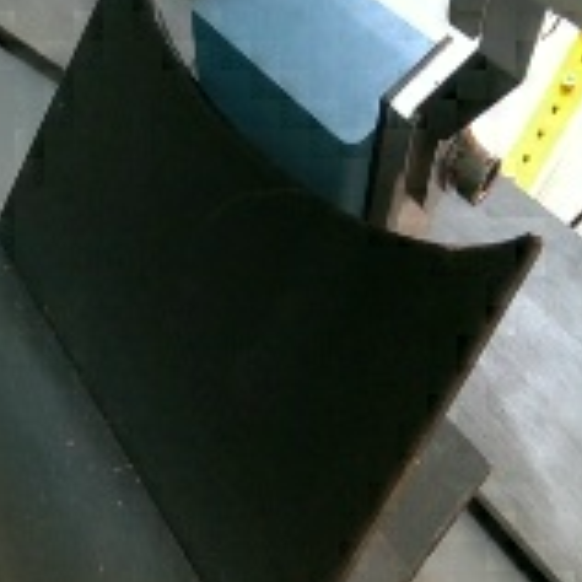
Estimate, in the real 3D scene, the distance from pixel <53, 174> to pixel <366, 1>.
87 mm
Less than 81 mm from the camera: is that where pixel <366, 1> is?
no
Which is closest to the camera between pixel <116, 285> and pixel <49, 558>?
pixel <49, 558>
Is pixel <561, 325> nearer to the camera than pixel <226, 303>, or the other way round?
pixel <226, 303>
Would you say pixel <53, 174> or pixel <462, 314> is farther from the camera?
pixel <53, 174>
